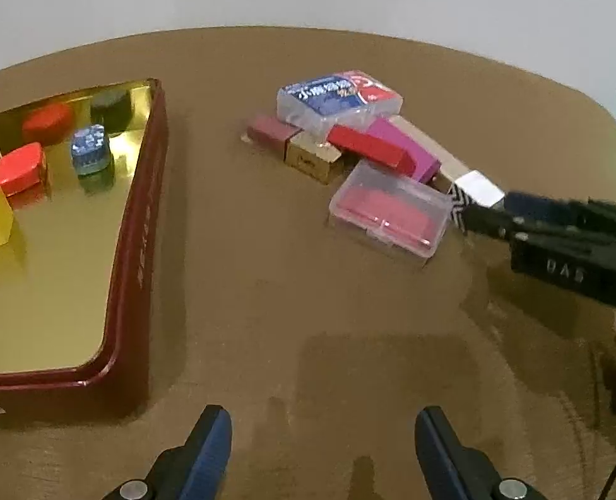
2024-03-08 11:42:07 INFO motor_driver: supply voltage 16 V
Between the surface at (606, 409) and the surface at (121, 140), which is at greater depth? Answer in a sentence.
It's the surface at (121, 140).
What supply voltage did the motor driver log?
The motor driver logged a supply voltage of 16 V.
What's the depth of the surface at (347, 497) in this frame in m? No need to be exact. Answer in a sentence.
I'd estimate 0.16 m.
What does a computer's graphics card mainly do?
It mainly produces the images that are shown on the screen.
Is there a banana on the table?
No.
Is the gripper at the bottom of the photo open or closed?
It is open.
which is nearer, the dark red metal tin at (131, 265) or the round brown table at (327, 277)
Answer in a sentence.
The dark red metal tin is closest.
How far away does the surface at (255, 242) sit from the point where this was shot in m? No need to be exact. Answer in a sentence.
It's 0.25 m away.
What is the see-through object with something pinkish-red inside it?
It is a clear plastic box with a lid.
